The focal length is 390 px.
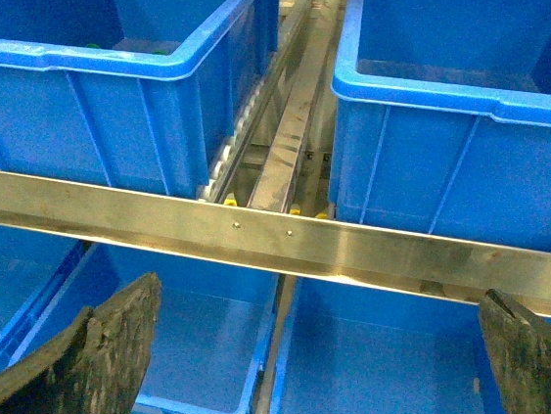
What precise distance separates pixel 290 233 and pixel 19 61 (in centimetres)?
27.5

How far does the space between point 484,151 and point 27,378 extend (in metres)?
0.32

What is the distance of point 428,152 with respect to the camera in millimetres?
318

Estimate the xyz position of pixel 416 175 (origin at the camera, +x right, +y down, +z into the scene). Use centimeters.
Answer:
(12.3, -2.7, 33.8)

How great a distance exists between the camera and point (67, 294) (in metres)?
0.78

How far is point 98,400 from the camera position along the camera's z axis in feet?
0.25

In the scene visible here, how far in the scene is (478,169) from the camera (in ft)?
1.04

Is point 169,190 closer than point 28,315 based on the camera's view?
Yes

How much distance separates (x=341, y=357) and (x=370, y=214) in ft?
1.81

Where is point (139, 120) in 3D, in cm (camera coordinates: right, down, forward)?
(-12.6, -8.0, 36.3)

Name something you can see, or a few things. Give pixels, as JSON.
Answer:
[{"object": "steel shelf rail", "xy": [284, 240]}]

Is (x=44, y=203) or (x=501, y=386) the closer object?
(x=501, y=386)

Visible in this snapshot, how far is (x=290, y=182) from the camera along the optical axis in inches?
17.81

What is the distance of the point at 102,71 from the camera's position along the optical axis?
31.9 cm

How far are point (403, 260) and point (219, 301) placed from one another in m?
0.63

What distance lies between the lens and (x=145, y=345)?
9.3cm

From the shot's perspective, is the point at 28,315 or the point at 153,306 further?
the point at 28,315

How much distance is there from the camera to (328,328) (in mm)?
885
